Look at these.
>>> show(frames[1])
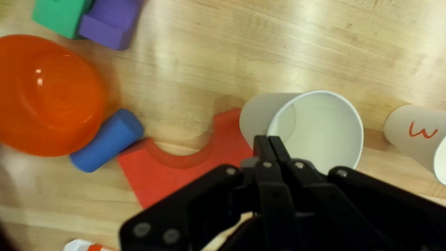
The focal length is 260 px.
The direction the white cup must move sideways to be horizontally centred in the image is left.
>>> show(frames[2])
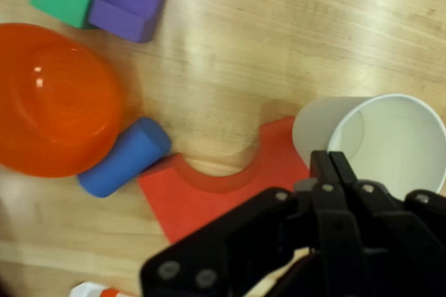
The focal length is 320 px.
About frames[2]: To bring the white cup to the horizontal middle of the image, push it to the left.
